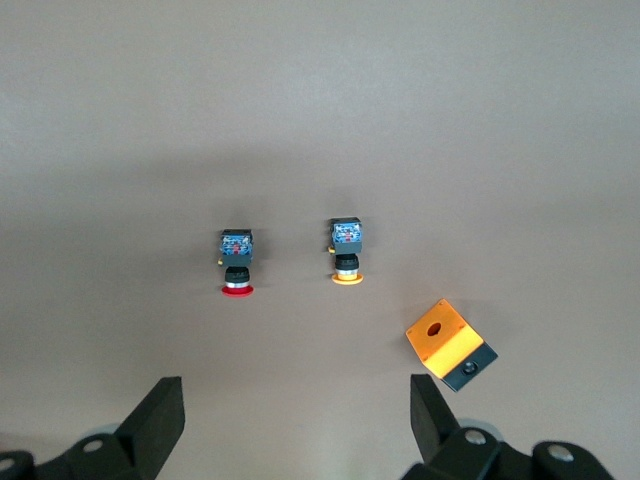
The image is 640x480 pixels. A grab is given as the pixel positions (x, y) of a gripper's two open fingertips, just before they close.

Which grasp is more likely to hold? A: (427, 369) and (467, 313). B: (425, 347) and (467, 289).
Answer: A

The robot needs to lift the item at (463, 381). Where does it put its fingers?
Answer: [[427, 369], [480, 327]]

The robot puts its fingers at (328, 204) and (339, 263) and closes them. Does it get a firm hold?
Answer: Yes

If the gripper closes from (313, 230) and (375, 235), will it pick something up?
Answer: Yes

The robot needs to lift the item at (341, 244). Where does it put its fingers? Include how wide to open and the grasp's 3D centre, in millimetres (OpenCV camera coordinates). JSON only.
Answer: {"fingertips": [[321, 234], [366, 232]], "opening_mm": 55, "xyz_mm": [27, -10, 473]}

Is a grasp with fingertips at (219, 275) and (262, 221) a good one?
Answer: Yes

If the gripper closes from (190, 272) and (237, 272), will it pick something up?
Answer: No

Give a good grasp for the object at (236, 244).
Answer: [[214, 246], [261, 245]]

